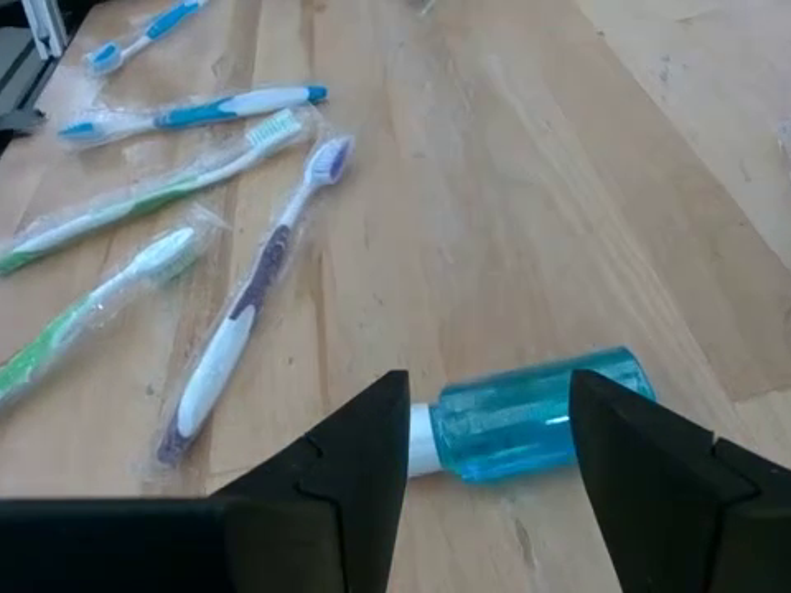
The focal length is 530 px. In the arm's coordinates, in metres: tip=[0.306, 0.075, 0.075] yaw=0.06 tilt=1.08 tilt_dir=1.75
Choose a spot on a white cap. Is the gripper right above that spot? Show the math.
White cap: at (425, 463)
Going straight down, the gripper lands at: (524, 517)
Offset right in the image ~ -0.028 m
Offset up in the image ~ 0.014 m
Image right, in the arm's axes = (cos(yaw), sin(yaw)) = (cos(0.06), sin(0.06)) = (0.998, 0.060)
Image up, in the arm's axes = (-sin(yaw), cos(yaw)) = (-0.060, 0.998)
Move = offset right * image right + offset up * image up = -0.028 * (0.998, 0.060) + 0.014 * (-0.060, 0.998) = (-0.029, 0.012) m
New position = tip + move = (0.306, 0.075) + (-0.029, 0.012) = (0.277, 0.087) m
Distance to move = sqrt((-0.029)**2 + 0.012**2) = 0.031 m
Lined up (within 0.02 m)? 0.031 >= 0.02, so no
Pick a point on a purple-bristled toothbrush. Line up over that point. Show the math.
Purple-bristled toothbrush: at (323, 172)
Going straight down, the gripper lands at: (524, 517)
Offset right in the image ~ -0.086 m
Offset up in the image ~ 0.177 m
Image right, in the arm's axes = (cos(yaw), sin(yaw)) = (cos(0.06), sin(0.06)) = (0.998, 0.060)
Image up, in the arm's axes = (-sin(yaw), cos(yaw)) = (-0.060, 0.998)
Move = offset right * image right + offset up * image up = -0.086 * (0.998, 0.060) + 0.177 * (-0.060, 0.998) = (-0.096, 0.171) m
New position = tip + move = (0.306, 0.075) + (-0.096, 0.171) = (0.210, 0.246) m
Distance to move = sqrt((-0.096)**2 + 0.171**2) = 0.196 m
Lined up before the move (within 0.02 m)? 0.196 >= 0.02, so no
